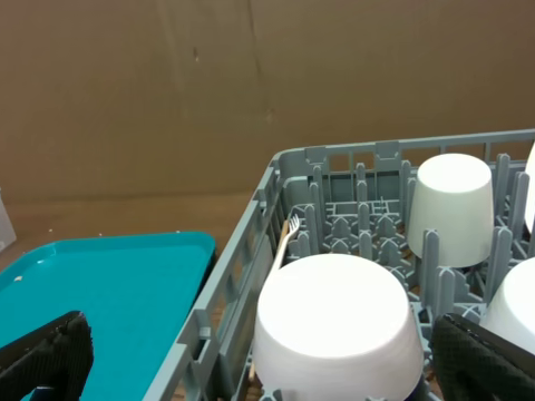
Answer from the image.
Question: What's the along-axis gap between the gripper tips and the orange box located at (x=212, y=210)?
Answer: This photo doesn't show any orange box.

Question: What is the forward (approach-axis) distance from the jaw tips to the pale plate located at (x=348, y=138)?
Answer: I can't answer that: there isn't a pale plate in the photo.

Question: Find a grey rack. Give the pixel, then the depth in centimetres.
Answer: (x=243, y=262), 32.5 cm

